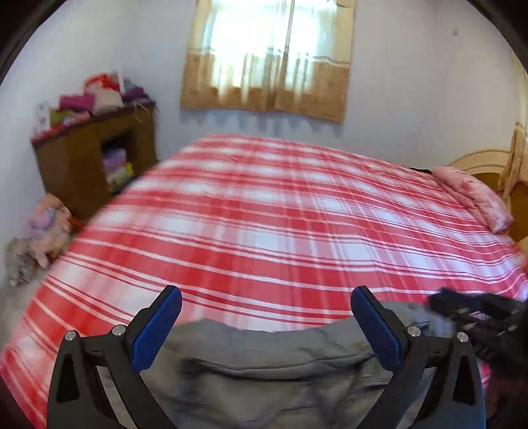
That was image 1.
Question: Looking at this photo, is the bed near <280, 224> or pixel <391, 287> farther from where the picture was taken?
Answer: The bed near <280, 224>

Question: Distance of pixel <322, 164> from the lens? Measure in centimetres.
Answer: About 75.6 cm

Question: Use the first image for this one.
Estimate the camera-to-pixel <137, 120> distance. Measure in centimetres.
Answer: About 138.1 cm

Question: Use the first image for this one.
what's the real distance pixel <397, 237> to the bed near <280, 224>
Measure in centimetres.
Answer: About 28.6 cm

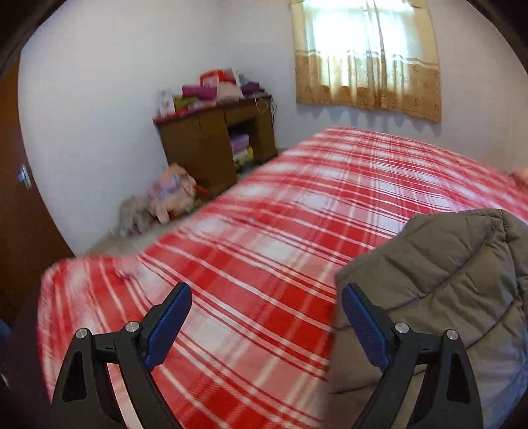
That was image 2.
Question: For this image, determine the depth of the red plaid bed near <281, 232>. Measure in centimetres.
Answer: About 37.5 cm

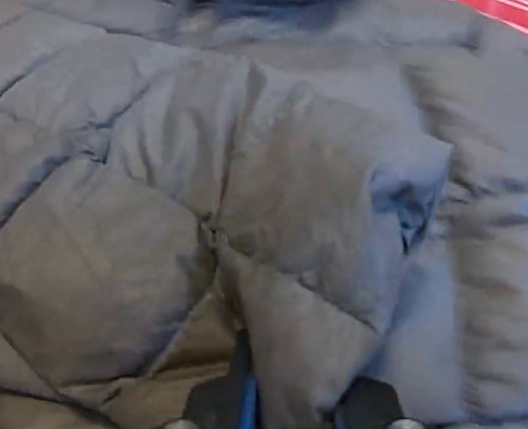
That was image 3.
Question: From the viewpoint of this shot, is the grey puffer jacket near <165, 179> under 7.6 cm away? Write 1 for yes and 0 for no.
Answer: 0

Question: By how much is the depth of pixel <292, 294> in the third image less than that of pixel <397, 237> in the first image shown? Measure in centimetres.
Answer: 30.1 cm

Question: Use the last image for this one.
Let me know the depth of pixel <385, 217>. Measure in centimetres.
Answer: About 11.7 cm

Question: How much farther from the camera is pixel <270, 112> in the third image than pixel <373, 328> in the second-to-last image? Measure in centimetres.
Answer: 8.7 cm

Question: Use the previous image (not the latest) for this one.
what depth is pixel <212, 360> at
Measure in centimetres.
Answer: About 20.0 cm

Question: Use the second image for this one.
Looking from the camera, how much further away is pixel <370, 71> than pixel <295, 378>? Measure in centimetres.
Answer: About 110.8 cm

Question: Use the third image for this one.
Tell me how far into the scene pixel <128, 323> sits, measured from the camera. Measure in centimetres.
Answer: About 12.8 cm

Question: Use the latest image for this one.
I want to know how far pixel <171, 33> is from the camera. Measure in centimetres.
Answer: About 26.7 cm

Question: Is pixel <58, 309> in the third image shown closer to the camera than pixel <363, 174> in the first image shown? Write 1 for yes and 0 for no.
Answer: 1

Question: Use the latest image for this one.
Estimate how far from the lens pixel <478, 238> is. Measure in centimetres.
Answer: About 15.0 cm

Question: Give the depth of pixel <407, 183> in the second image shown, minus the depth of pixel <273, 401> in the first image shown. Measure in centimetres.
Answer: 34.5 cm

